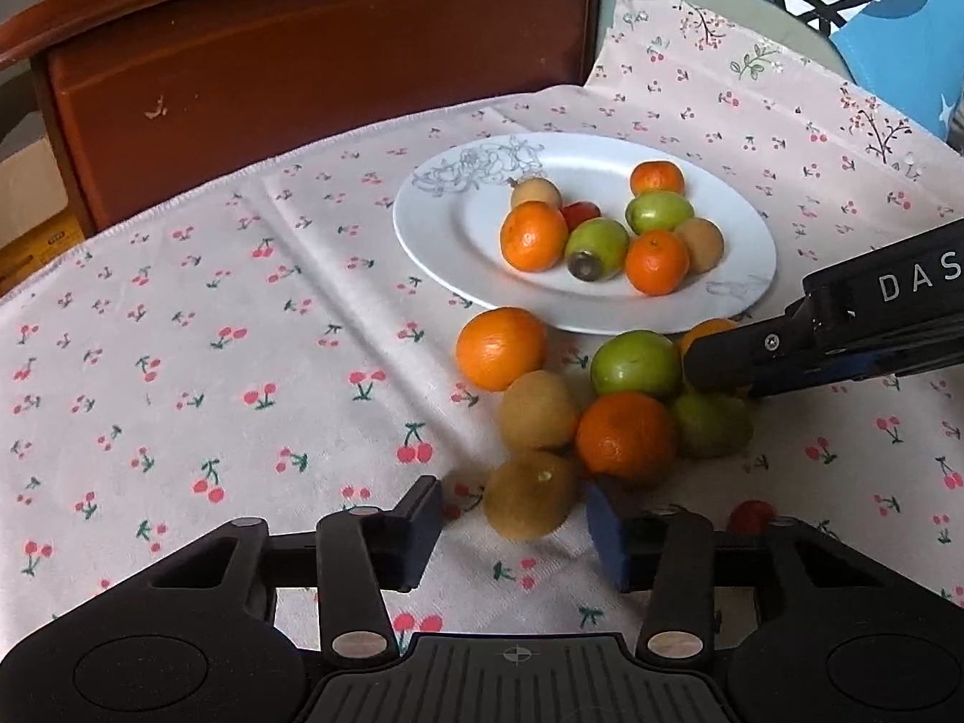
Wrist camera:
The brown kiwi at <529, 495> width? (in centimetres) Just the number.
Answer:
3.0
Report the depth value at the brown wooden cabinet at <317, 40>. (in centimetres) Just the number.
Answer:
29.2
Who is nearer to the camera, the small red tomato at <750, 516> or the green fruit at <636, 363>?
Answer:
small red tomato
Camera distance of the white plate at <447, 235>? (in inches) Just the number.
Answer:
10.1
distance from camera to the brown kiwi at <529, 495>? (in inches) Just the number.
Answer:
5.8
